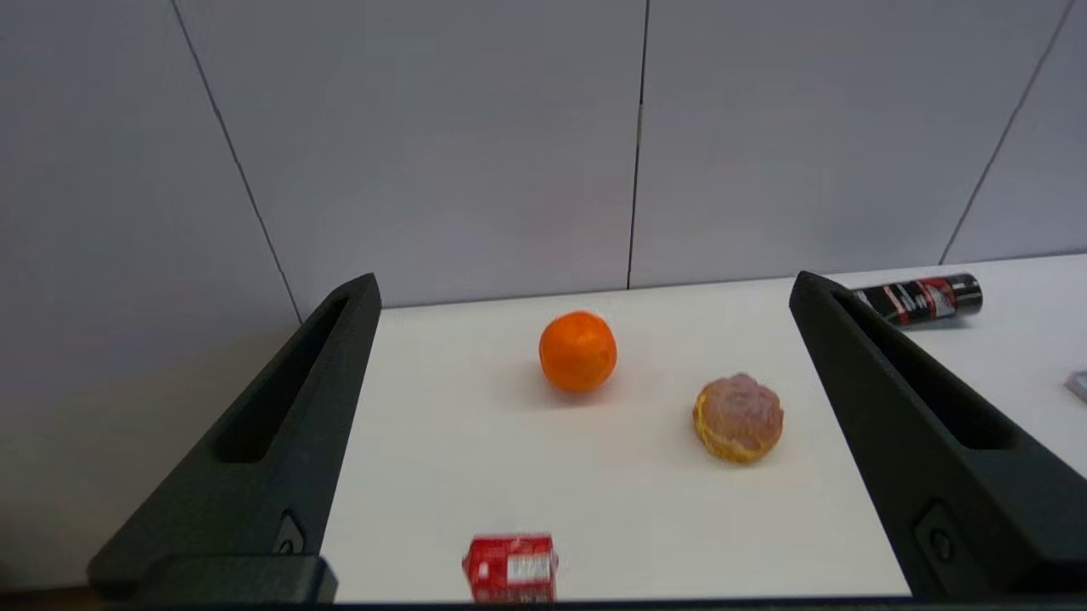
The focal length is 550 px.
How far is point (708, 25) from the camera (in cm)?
49.4
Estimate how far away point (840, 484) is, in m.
0.456
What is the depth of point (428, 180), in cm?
56.8
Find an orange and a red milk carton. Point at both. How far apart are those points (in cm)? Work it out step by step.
Orange: pixel (579, 355), depth ≈ 50.5 cm
Red milk carton: pixel (511, 561), depth ≈ 32.8 cm
Offset in the image plane ≈ 12.1 cm
Depth offset = 50.5 - 32.8 = 17.7 cm
Straight-line distance = √(offset in the image plane² + depth offset²) = √(12.1² + 17.7²) = 21.4 cm
